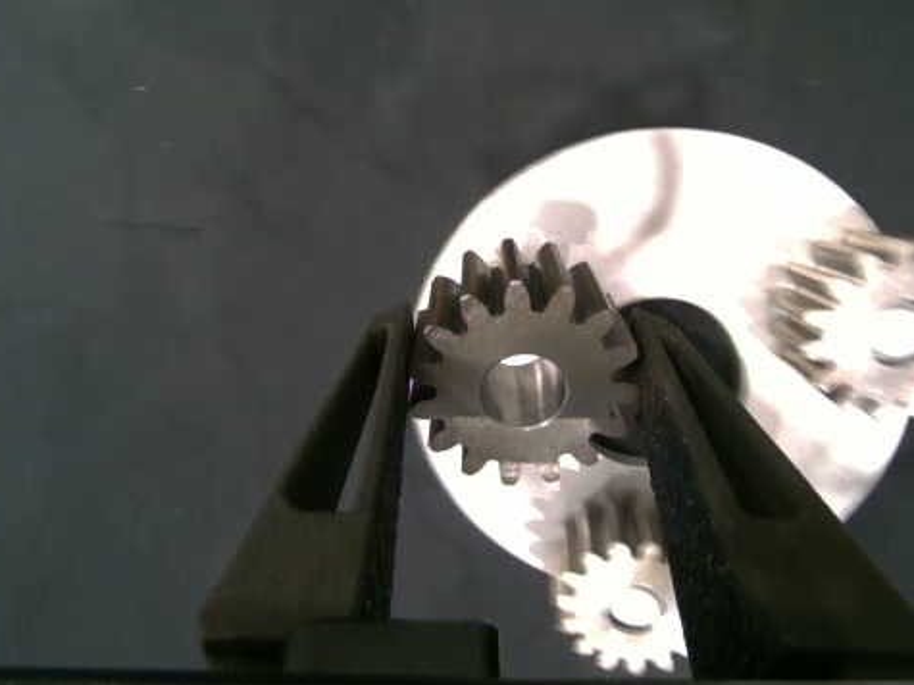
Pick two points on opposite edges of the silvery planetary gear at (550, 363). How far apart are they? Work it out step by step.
Physical span: about 3.7 cm
Edges: (414, 359), (624, 366)
Span in the image = sqrt((624 - 414)^2 + (366 - 359)^2) = 210 px
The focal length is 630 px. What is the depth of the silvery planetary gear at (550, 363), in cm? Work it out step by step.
Distance from the camera = focal length * physical span / span in the image = 630 * 3.7 / 210 = 11.1 cm
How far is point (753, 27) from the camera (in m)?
0.16
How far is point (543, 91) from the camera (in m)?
0.17
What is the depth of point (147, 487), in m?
0.21
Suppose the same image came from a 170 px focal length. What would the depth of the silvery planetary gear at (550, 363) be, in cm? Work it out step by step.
Distance from the camera = focal length * physical span / span in the image = 170 * 3.7 / 210 = 3.0 cm
